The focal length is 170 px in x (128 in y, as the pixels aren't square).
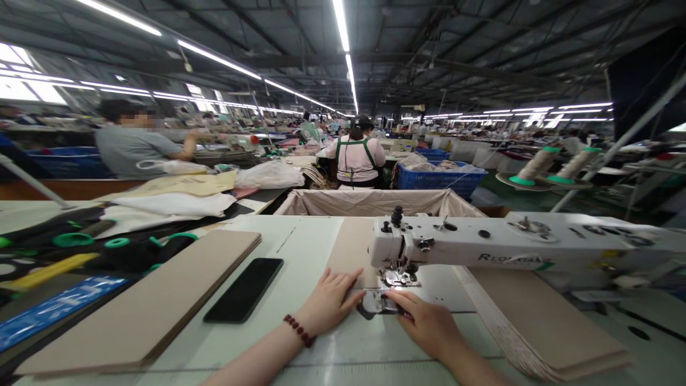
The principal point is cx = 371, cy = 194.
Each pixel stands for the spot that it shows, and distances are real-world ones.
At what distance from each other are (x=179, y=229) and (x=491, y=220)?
38.69 inches

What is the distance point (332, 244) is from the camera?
0.50 metres

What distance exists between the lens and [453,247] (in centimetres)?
27.5

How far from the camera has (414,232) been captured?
0.28 meters

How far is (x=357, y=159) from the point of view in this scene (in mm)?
1406

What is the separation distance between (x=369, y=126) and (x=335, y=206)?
0.93 meters

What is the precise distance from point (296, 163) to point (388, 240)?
147.9 cm

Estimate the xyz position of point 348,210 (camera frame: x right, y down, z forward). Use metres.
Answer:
(-0.139, 0.125, 1.020)

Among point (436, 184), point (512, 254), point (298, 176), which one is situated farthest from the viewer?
point (436, 184)

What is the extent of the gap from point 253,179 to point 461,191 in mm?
1593

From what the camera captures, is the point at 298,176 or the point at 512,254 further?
the point at 298,176

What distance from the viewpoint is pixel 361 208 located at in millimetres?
1039

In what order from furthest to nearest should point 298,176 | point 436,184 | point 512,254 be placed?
point 436,184 → point 298,176 → point 512,254

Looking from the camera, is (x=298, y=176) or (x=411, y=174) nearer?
(x=298, y=176)

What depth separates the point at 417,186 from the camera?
1.46 meters

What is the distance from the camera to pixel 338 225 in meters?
0.59

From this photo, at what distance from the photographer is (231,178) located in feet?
2.90

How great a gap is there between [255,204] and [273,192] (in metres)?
0.17

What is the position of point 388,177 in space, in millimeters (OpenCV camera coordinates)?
(186, -244, 1891)

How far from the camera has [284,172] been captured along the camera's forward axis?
38.66 inches

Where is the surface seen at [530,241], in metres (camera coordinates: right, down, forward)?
(0.262, 0.103, 0.280)

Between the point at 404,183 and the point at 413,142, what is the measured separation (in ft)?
2.13
